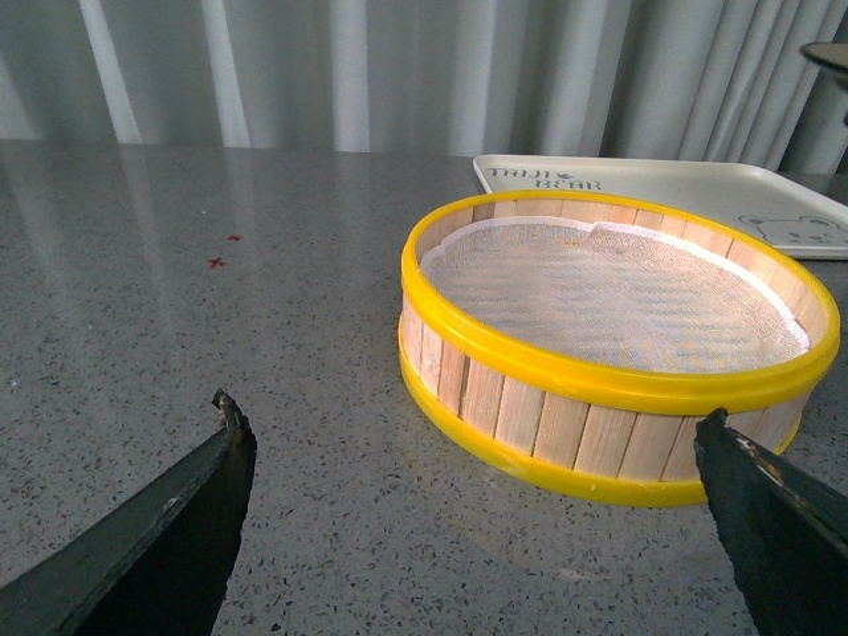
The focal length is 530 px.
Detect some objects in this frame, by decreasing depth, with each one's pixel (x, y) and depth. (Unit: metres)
white curtain: [688, 80], 0.654 m
white plastic tray: [799, 221], 0.555 m
round wooden yellow-rimmed container: [562, 424], 0.211 m

